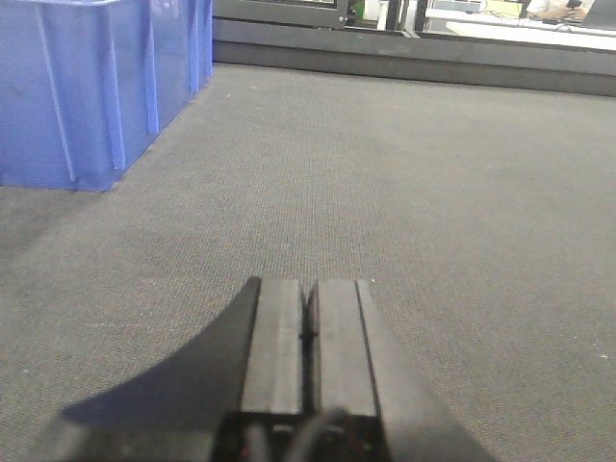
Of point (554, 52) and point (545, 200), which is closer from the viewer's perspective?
point (545, 200)

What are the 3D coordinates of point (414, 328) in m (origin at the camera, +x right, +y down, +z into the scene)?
(0.074, 0.075, 0.299)

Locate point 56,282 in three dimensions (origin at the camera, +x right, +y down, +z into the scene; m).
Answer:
(-0.157, 0.048, 0.312)

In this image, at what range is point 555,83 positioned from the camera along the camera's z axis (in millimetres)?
1144

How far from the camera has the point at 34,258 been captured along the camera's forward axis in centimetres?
34.0

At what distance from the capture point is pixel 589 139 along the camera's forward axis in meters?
0.732

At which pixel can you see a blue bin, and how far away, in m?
[86,86], 0.375 m

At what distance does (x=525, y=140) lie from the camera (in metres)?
0.685

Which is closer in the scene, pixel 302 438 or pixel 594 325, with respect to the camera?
pixel 302 438

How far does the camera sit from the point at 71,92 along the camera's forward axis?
1.232ft

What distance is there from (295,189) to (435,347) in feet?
0.747

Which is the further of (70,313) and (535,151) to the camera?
(535,151)

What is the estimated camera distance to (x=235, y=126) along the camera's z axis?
2.054 feet

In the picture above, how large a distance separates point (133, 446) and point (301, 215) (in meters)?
0.369

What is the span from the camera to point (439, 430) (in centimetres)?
6.4

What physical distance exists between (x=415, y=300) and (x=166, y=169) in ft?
0.940

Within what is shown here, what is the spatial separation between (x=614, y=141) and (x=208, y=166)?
62.4 cm

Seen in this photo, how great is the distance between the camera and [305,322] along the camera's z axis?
9.1cm
